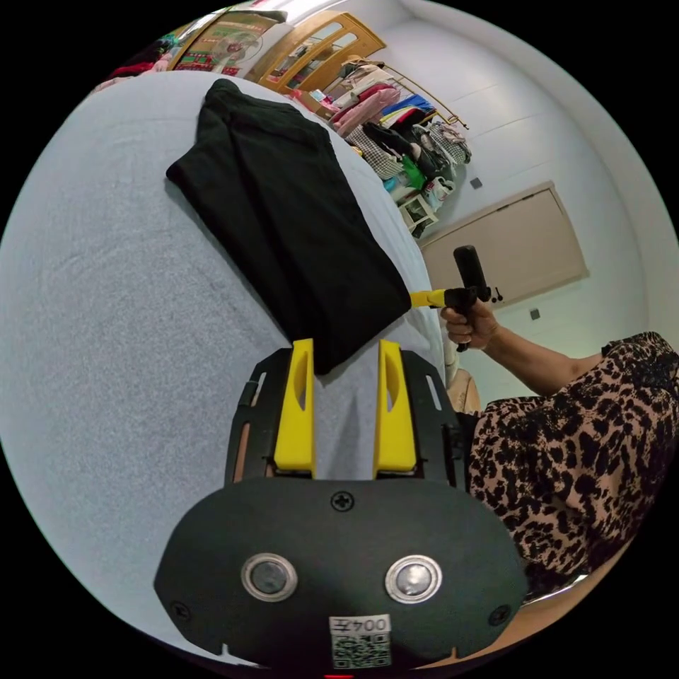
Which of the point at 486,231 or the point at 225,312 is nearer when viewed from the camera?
the point at 225,312

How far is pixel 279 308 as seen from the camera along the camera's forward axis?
20.6 cm

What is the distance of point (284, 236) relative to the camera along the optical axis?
22.1 centimetres

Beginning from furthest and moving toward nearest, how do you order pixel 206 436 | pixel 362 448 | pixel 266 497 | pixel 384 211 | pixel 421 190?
pixel 421 190, pixel 384 211, pixel 362 448, pixel 206 436, pixel 266 497

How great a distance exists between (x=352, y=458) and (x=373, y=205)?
65.2cm

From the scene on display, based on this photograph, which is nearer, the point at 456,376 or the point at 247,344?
the point at 247,344

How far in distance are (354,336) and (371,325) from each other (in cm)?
4.7

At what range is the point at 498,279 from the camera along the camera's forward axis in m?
2.033

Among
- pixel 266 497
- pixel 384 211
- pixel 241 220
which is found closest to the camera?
pixel 266 497

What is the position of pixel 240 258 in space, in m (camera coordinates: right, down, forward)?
(-0.110, -0.095, 0.185)

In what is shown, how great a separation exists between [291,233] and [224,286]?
0.384 feet

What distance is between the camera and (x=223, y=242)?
0.176 metres

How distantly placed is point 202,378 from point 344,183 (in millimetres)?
499

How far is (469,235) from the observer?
2015 mm

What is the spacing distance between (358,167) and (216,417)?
86.5cm

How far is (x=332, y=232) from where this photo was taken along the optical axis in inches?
11.54

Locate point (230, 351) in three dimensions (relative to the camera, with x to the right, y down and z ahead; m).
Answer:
(-0.104, 0.003, 0.167)

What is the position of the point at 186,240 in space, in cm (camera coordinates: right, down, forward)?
(-16.2, -11.1, 14.9)

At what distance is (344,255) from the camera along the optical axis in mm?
299

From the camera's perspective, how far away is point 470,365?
2435 millimetres

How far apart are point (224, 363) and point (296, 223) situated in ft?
0.682

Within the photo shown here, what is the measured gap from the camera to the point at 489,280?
2113 mm

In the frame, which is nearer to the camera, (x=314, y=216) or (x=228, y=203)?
(x=228, y=203)
